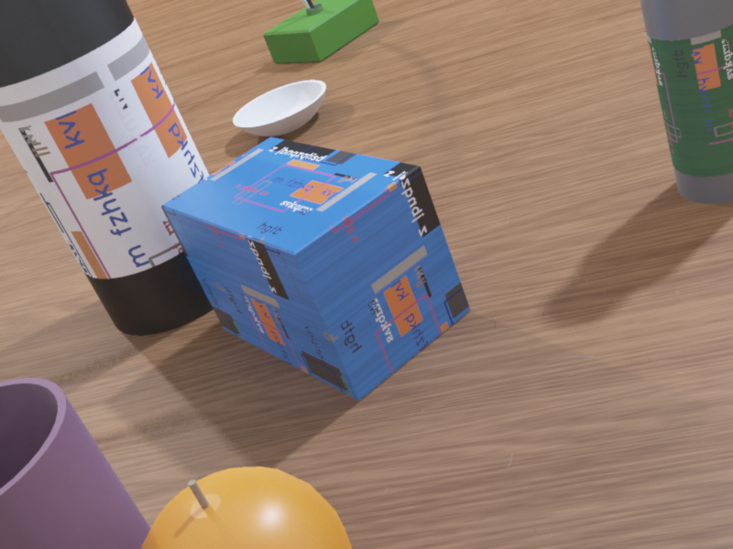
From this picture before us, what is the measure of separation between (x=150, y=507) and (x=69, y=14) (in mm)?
234

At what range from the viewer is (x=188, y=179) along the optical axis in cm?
51.7

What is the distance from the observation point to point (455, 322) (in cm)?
44.6

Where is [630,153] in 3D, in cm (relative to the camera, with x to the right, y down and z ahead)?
(14.5, -6.7, 52.6)

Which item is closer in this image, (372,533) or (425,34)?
(372,533)

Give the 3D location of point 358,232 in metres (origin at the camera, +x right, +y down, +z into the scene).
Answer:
(-0.003, -0.017, 0.399)

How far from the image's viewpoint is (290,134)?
0.74 m

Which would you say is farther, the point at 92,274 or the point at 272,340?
the point at 92,274

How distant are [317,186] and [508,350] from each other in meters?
0.11

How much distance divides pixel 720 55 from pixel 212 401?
280 mm

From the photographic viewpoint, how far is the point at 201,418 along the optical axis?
0.45 metres

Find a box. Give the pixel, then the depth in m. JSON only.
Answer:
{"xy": [322, 259], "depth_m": 0.391}

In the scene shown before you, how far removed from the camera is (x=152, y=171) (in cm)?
49.8

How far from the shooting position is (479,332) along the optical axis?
433mm

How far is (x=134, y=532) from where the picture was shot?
13.06 inches

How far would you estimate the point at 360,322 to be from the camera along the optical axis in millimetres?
410

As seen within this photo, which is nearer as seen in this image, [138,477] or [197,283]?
[138,477]

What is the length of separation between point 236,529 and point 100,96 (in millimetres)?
268
